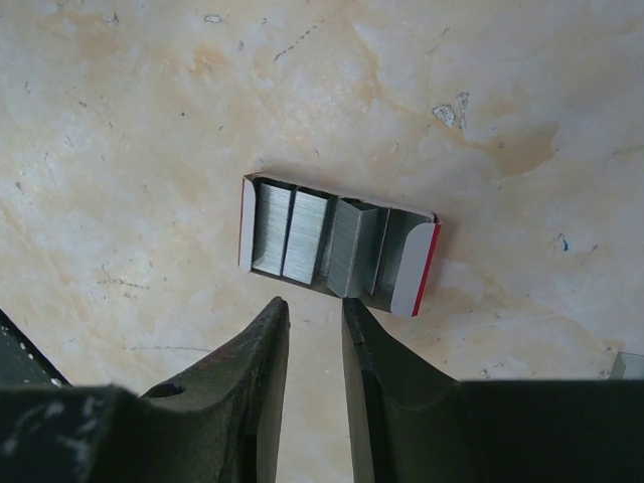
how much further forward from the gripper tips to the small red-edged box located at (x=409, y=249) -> I'd say 1.5 centimeters.
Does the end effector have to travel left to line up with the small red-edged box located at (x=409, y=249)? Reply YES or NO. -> NO.
